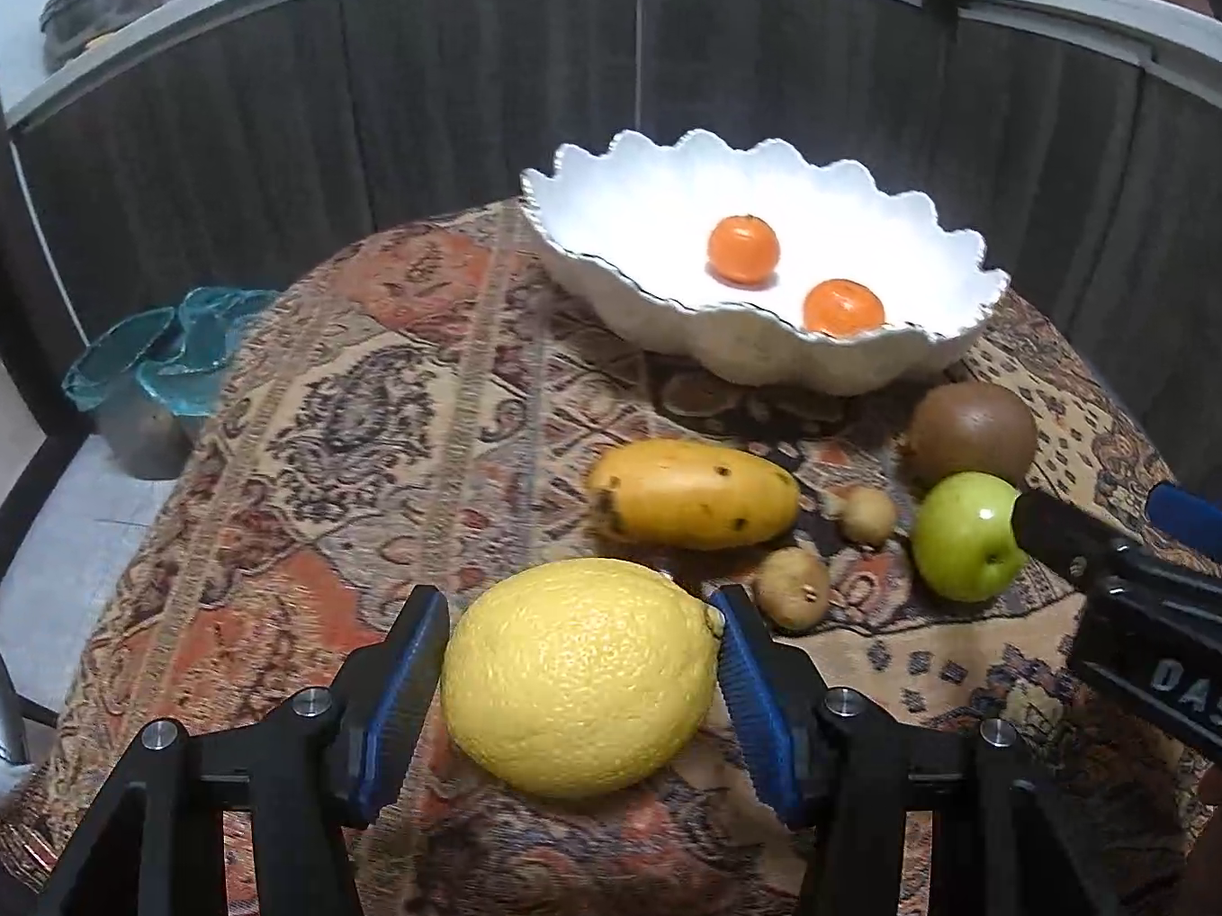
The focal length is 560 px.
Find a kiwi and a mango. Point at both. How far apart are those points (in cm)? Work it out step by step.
Kiwi: pixel (970, 433), depth ≈ 17.7 cm
Mango: pixel (692, 494), depth ≈ 16.5 cm
Gap across the image ≈ 12.0 cm
Depth gap = 17.7 - 16.5 = 1.2 cm
Distance = sqrt(gap across the image^2 + depth gap^2) = sqrt(12.0^2 + 1.2^2) = 12.1 cm
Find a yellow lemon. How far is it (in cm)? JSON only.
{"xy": [578, 674], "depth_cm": 9.1}
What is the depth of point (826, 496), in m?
0.211
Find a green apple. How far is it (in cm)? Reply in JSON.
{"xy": [965, 535], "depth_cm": 15.0}
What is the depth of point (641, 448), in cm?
17.9
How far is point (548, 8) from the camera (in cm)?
53.7
